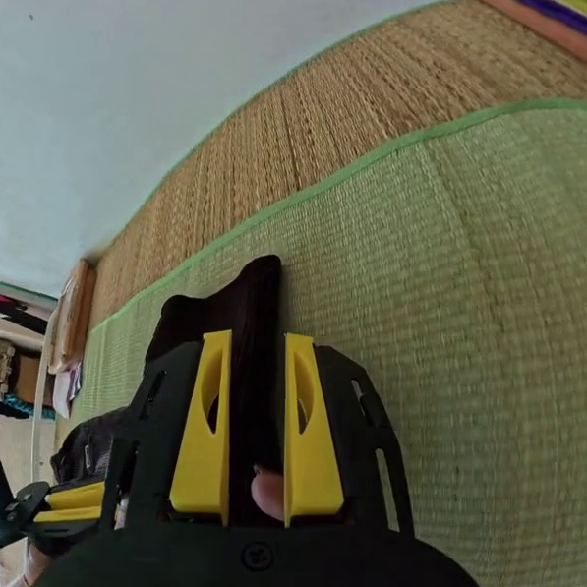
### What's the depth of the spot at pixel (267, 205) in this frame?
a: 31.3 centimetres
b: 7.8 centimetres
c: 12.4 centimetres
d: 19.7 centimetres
a

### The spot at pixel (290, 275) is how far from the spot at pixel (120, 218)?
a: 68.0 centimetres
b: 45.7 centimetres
a

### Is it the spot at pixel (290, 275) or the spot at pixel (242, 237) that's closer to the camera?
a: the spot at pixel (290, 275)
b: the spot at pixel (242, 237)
a

